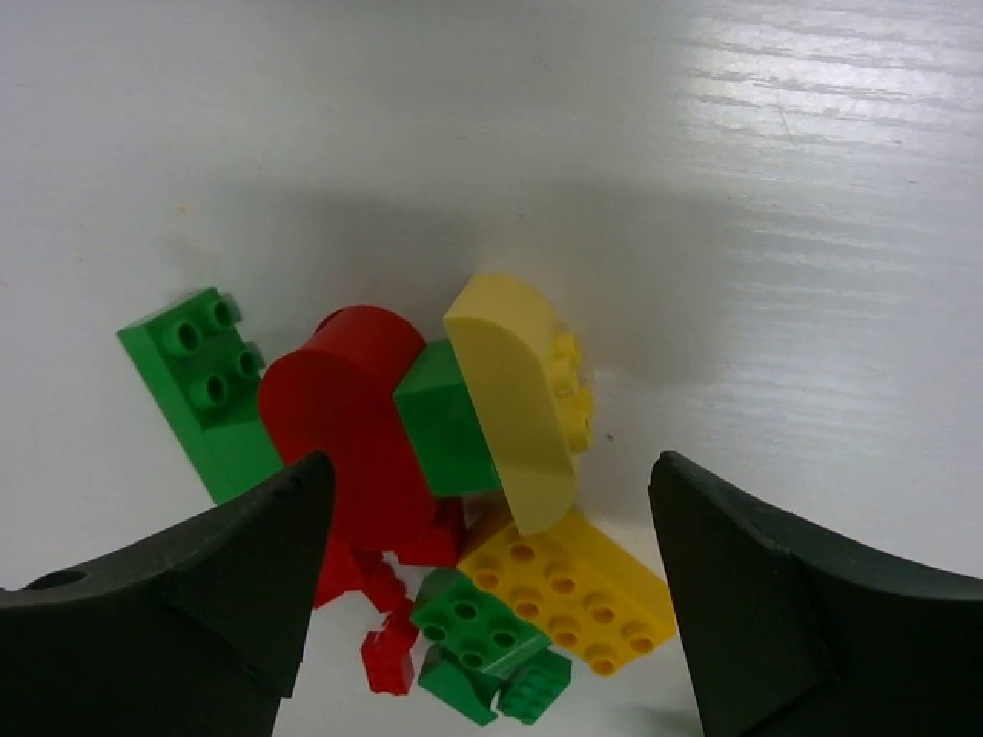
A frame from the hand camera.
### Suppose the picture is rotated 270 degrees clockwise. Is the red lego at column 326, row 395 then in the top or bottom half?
Bottom

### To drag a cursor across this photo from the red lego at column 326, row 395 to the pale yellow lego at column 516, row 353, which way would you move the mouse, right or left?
Right

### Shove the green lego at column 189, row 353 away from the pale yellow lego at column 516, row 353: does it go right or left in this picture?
Left

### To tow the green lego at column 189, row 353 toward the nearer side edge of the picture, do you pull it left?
Yes

